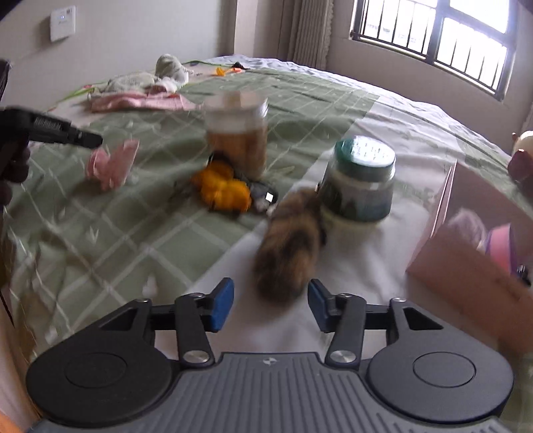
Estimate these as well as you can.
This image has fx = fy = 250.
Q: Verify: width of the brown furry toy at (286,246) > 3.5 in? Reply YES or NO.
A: NO
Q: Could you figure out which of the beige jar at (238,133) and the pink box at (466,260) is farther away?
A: the beige jar
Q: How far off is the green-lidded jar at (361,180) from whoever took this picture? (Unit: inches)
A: around 8.9 in
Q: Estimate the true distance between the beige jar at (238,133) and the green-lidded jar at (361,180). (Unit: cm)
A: around 13.7 cm
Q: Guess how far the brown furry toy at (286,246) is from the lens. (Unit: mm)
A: around 183 mm
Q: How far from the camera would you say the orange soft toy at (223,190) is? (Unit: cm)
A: around 24.7 cm
